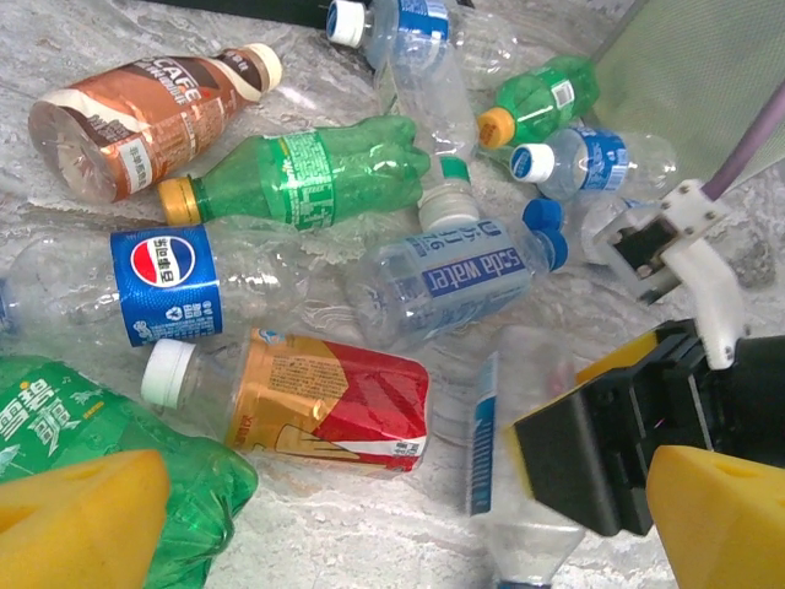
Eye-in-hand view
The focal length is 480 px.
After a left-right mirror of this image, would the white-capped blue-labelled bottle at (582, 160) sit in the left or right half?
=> Left.
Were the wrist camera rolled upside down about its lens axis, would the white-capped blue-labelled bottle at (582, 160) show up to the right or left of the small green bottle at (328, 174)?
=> Left.
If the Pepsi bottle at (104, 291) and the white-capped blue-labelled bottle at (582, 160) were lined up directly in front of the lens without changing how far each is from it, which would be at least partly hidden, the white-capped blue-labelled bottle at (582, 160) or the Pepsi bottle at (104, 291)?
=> The white-capped blue-labelled bottle.
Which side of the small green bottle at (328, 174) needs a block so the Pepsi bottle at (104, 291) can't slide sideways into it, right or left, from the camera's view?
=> Left.
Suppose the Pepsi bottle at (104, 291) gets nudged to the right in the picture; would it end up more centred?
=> Yes.
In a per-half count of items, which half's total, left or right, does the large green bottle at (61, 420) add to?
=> Left.
